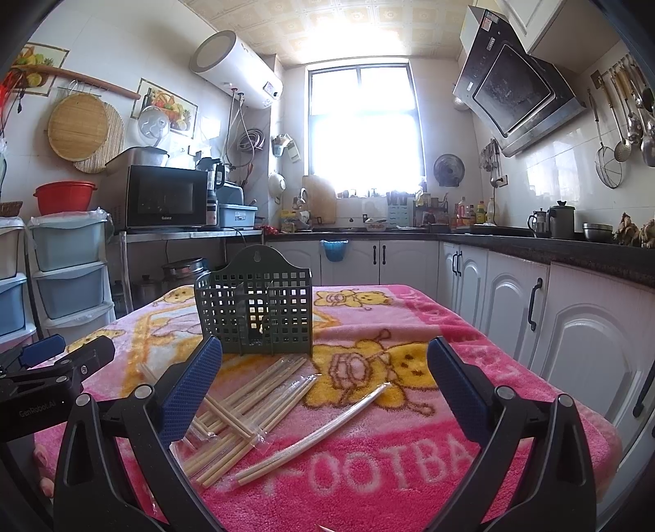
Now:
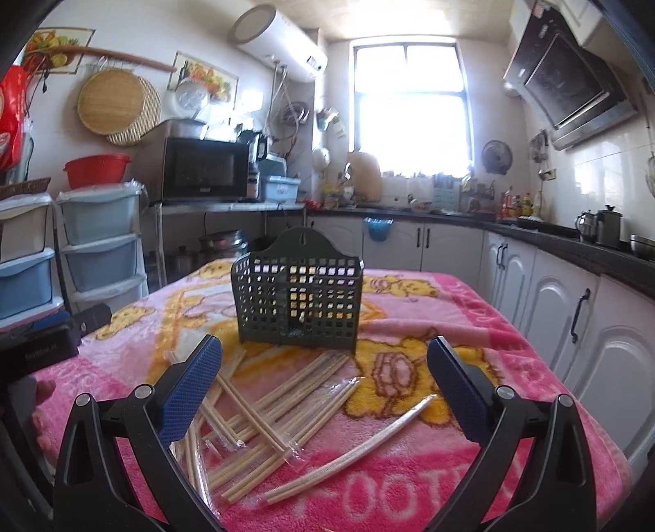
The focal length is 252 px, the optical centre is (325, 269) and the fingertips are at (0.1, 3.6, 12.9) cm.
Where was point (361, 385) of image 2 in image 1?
[319, 381]
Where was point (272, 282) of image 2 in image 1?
[232, 295]
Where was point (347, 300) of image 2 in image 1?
[301, 308]
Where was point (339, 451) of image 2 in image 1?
[301, 435]
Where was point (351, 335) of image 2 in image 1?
[307, 340]
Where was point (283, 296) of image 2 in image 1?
[242, 308]
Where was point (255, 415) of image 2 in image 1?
[223, 411]
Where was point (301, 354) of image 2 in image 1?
[262, 360]
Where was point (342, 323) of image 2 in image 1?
[298, 329]
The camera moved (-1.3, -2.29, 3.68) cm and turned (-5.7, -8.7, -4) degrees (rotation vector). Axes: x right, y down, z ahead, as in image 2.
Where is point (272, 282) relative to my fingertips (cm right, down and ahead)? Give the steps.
Same point in image 1: (232, 295)
Lens distortion: too large to triangulate
Estimated depth ≈ 32.5 cm
Right of the camera = (x - centre x) × depth / focal length = (272 - 325) × 32.5 / 252 = -6.8 cm
Down from the camera = (y - centre y) × depth / focal length = (282 - 269) × 32.5 / 252 = 1.7 cm
Offset = (right, down, depth) - fingertips = (-6.8, 1.7, 32.5) - (0.1, 3.6, 12.9) = (-6.9, -1.9, 19.6) cm
If I closed now, would that point be between the fingertips? no
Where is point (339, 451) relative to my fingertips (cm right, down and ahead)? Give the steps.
Same point in image 1: (301, 435)
Lens distortion: too large to triangulate
Estimated depth ≈ 17.4 cm
Right of the camera ≈ 1.2 cm
Down from the camera ≈ 15.6 cm
Offset = (right, down, depth) - fingertips = (1.2, 15.6, 17.4) - (0.1, 3.6, 12.9) = (1.1, 12.0, 4.5) cm
If I closed now, would that point be between the fingertips? no
